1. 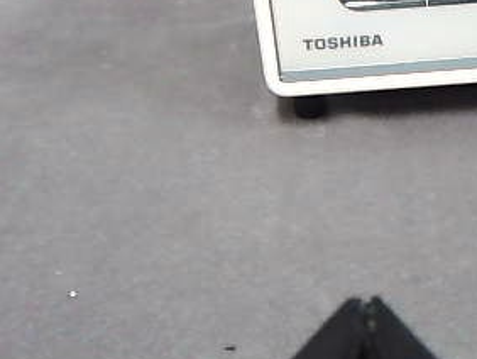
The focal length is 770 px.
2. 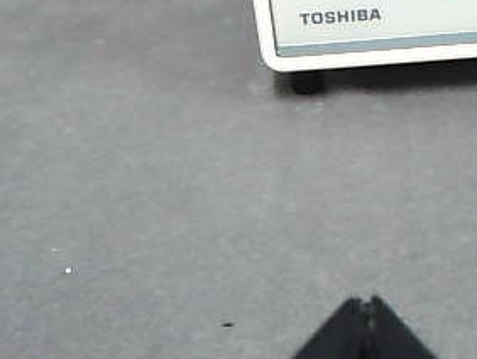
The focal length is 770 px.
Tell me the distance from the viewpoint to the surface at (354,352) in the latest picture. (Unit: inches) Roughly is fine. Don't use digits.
four inches
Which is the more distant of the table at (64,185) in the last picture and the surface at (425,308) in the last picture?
the table at (64,185) in the last picture
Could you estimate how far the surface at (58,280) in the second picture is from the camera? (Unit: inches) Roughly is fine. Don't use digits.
thirteen inches
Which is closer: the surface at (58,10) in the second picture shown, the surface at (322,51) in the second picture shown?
the surface at (322,51) in the second picture shown
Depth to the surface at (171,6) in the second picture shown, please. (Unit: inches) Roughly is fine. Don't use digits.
twenty-three inches
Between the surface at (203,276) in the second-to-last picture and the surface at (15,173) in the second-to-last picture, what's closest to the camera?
the surface at (203,276) in the second-to-last picture
